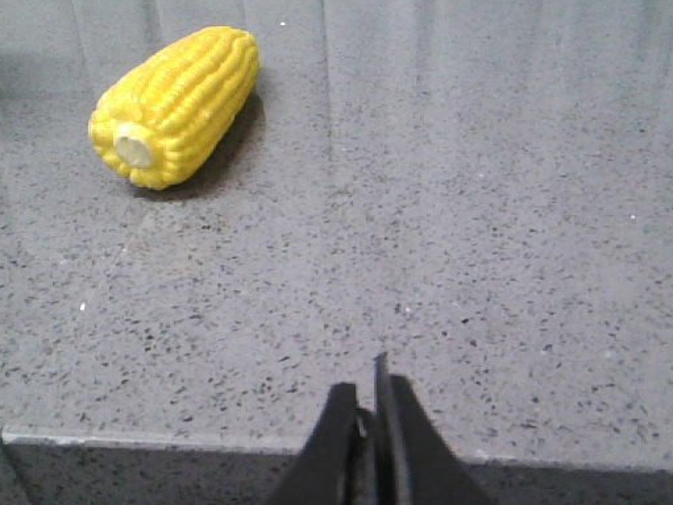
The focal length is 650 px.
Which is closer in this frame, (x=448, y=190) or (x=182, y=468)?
(x=182, y=468)

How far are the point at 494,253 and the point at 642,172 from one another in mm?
106

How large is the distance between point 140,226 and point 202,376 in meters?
0.101

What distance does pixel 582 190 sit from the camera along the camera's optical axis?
0.963ft

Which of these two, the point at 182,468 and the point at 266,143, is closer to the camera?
the point at 182,468

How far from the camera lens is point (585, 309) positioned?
8.80 inches

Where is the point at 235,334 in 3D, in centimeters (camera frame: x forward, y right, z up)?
(22.0, -3.4, -2.8)

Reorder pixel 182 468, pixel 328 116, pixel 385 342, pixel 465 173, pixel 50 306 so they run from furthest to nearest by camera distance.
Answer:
pixel 328 116 > pixel 465 173 > pixel 50 306 > pixel 385 342 > pixel 182 468

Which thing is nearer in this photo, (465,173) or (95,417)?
(95,417)

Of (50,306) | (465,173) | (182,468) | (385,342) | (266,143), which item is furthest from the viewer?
(266,143)

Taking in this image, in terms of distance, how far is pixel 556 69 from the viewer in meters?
0.433

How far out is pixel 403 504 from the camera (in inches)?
2.96

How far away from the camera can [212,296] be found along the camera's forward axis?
23.9 cm

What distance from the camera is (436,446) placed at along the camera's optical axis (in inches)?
3.48

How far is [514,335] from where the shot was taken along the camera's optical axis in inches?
8.41

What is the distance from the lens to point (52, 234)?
0.915 ft

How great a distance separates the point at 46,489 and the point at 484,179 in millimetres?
217

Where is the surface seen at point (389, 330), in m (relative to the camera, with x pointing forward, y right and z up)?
(0.219, 0.018, -0.026)

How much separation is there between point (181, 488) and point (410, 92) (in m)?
0.284

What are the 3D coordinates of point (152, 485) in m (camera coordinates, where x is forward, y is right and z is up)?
(0.194, -0.054, -0.068)

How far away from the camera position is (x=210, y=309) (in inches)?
9.14

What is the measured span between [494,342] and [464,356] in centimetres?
1.3

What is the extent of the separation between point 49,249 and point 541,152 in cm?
23.4
